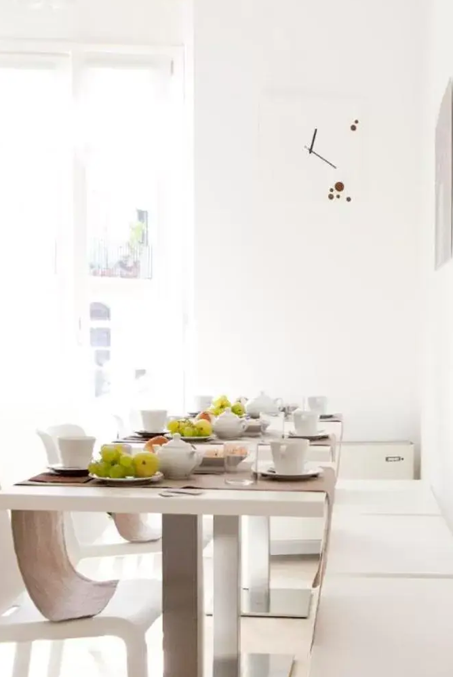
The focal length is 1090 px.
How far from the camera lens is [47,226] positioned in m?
5.70

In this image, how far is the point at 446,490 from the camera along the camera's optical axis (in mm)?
3948

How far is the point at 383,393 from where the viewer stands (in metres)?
5.38

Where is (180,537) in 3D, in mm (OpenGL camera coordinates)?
(-98, -427, -2320)

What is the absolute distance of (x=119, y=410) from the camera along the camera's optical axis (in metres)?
5.74

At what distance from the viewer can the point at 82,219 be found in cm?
572

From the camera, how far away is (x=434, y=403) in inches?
177

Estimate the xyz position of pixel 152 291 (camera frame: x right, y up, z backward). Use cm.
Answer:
(-39, 24, -577)

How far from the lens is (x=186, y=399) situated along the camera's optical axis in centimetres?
565

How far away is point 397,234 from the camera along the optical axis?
5.43m

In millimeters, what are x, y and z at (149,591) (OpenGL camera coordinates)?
(-182, -597, -2540)

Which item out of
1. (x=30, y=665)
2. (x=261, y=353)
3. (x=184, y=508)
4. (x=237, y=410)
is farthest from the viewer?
(x=261, y=353)

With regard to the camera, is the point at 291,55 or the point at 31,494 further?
the point at 291,55

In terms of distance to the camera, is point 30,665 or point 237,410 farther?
point 237,410

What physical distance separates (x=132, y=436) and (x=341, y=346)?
2292mm

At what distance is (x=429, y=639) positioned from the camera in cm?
217

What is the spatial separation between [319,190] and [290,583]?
1962mm

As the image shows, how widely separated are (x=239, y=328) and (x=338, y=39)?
4.84 ft

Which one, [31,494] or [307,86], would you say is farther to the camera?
[307,86]

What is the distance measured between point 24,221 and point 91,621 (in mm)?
3666

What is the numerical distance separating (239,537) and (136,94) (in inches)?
118

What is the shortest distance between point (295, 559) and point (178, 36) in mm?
2775

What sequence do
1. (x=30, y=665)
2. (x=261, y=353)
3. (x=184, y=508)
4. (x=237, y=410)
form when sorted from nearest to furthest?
1. (x=184, y=508)
2. (x=30, y=665)
3. (x=237, y=410)
4. (x=261, y=353)
